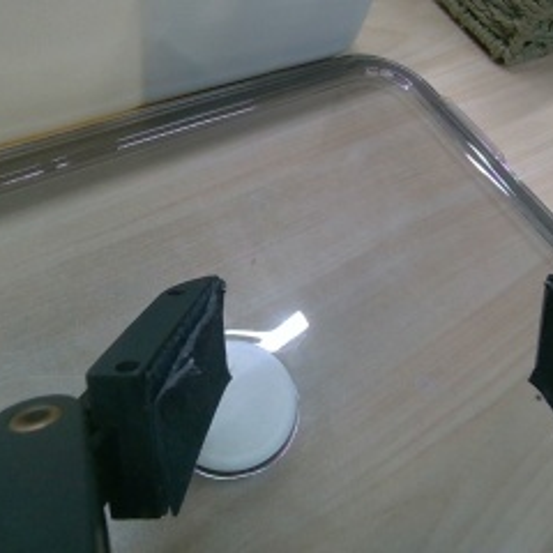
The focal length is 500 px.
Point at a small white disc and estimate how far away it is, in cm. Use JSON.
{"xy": [254, 422], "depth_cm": 13.2}
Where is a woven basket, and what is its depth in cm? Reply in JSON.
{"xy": [521, 28], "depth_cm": 23.9}
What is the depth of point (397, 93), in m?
0.221
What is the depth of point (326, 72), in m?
0.212
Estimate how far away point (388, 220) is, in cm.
18.6
